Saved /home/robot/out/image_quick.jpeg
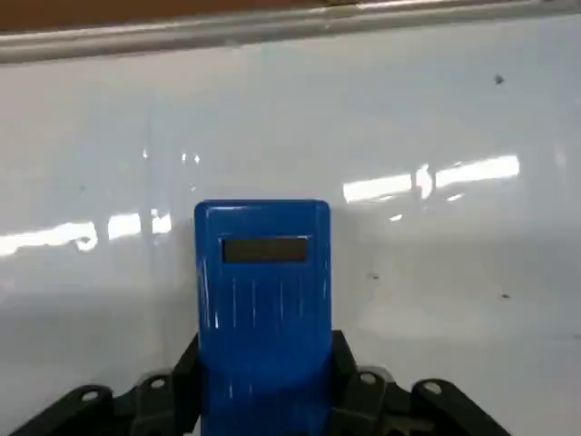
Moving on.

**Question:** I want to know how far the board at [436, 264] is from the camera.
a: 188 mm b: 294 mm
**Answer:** a: 188 mm

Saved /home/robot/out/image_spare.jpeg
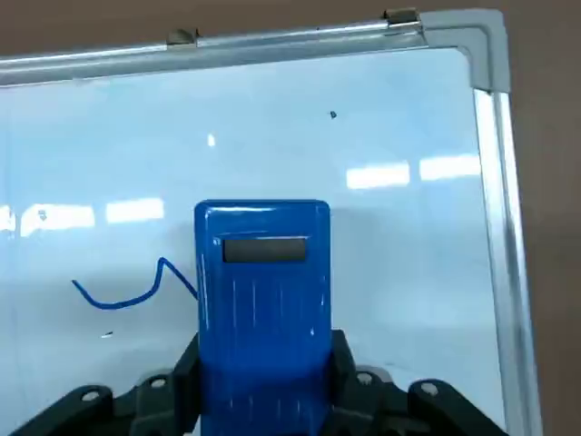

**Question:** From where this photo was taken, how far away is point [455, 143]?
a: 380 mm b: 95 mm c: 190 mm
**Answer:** c: 190 mm

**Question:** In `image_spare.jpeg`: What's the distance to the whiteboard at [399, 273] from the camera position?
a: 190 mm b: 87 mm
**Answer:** a: 190 mm

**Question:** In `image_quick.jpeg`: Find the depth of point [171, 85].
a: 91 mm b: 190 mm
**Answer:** b: 190 mm

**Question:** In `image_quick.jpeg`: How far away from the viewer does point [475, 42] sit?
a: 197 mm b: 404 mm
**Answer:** a: 197 mm

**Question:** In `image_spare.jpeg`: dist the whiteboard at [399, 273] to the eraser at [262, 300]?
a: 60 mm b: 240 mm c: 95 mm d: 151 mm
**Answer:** c: 95 mm

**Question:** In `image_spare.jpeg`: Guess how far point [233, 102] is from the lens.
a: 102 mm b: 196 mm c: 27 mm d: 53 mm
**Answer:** b: 196 mm

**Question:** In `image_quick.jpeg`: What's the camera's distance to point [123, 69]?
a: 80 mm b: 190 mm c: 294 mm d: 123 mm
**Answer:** b: 190 mm

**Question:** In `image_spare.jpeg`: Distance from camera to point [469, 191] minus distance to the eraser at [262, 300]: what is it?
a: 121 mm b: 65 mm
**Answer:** b: 65 mm

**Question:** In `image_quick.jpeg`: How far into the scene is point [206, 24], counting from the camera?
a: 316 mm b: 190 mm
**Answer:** b: 190 mm

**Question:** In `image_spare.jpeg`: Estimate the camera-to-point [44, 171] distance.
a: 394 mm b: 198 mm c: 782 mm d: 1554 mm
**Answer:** b: 198 mm

